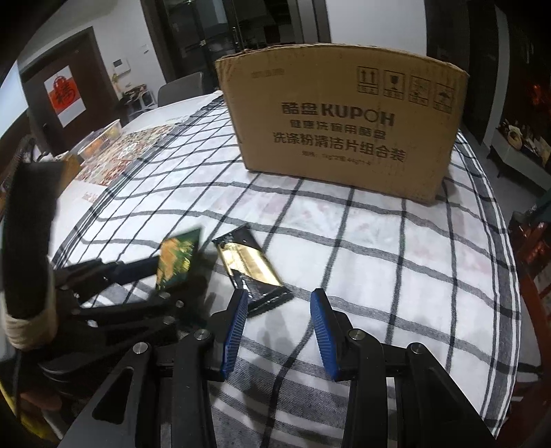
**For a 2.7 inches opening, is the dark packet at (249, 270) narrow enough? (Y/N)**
Y

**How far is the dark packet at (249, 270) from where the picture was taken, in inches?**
approx. 6.7 inches

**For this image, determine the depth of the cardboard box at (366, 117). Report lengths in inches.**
approx. 5.9 inches

